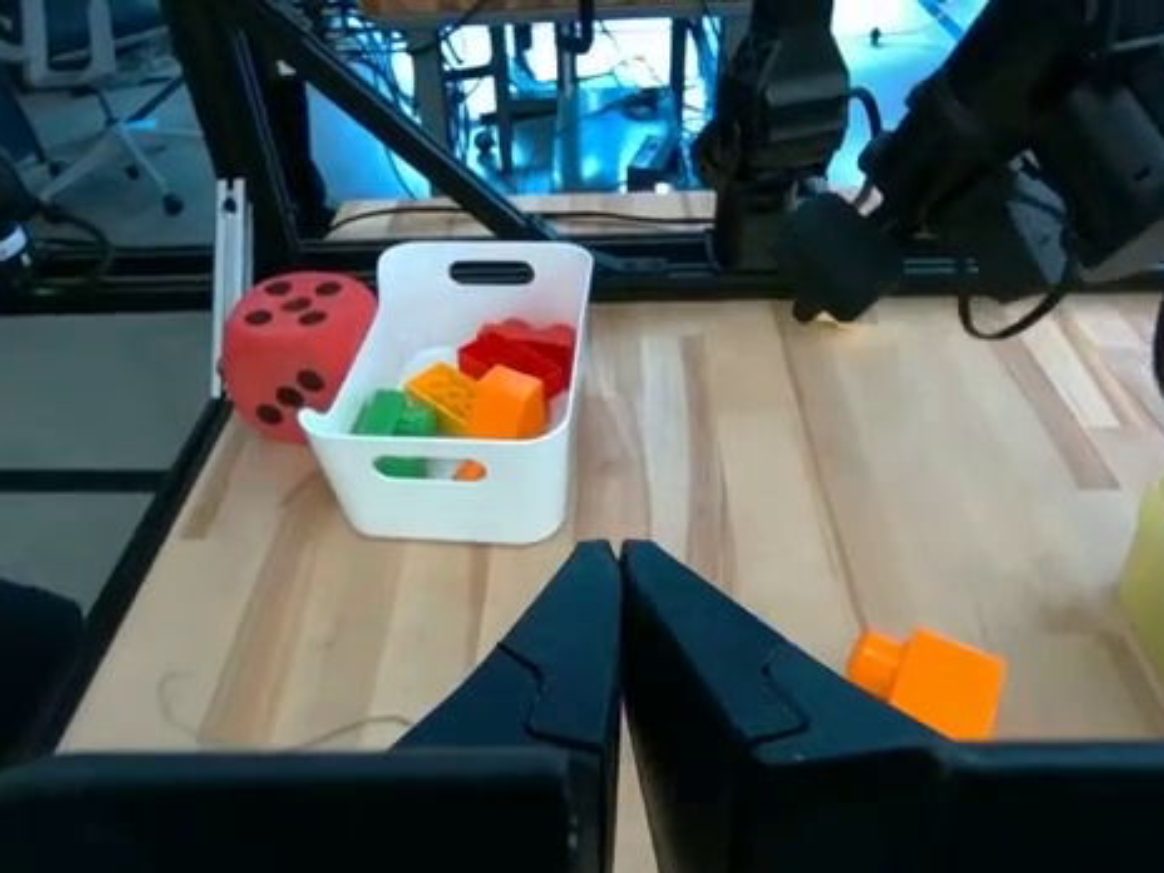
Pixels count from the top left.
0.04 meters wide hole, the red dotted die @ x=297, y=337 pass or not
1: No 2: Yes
1
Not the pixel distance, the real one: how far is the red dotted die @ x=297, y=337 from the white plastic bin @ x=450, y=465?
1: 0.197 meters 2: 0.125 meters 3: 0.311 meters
2
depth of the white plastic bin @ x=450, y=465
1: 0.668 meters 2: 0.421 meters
2
